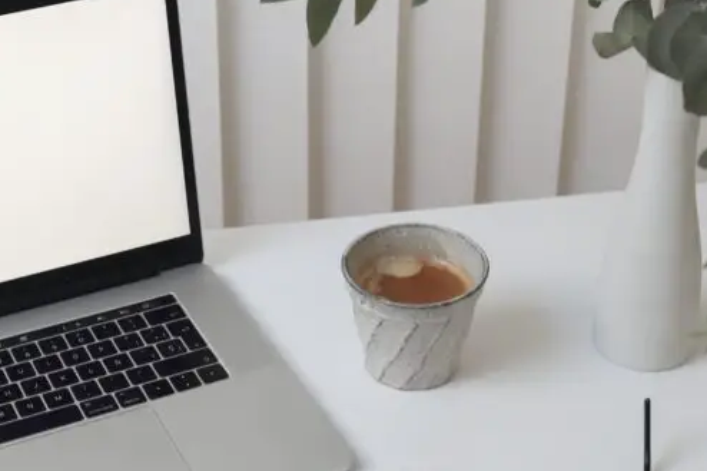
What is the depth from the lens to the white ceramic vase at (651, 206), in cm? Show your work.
Opposite edges: (677, 84), (636, 372)
Actual size across the line of sight ≈ 18.9 cm
Size in pixels = sqrt((677 - 636)^2 + (372 - 84)^2) = 291 px
Focal length ≈ 1520 px
Distance = focal length * actual size / size in pixels = 1520 * 18.9 / 291 = 98.7 cm
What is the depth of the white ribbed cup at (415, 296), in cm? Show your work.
Opposite edges: (415, 222), (415, 392)
Actual size across the line of sight ≈ 10.9 cm
Size in pixels = 392 - 222 = 170 px
Distance = focal length * actual size / size in pixels = 1520 * 10.9 / 170 = 97.5 cm
